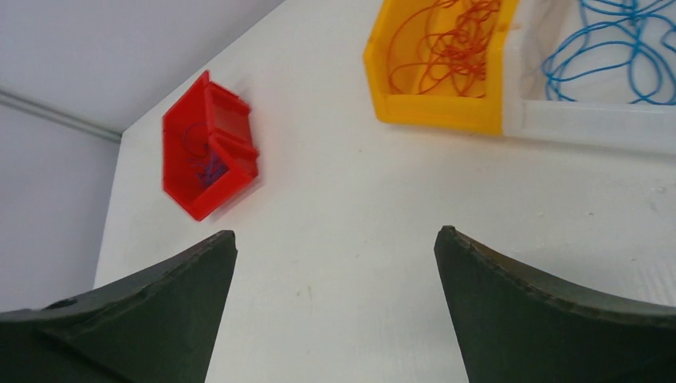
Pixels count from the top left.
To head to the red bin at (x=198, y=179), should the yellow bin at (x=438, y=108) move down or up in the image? down
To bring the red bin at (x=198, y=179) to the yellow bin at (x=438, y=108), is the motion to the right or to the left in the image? right
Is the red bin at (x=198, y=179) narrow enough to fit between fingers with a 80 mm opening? No.
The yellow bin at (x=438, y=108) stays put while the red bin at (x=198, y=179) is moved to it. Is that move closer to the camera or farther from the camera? closer
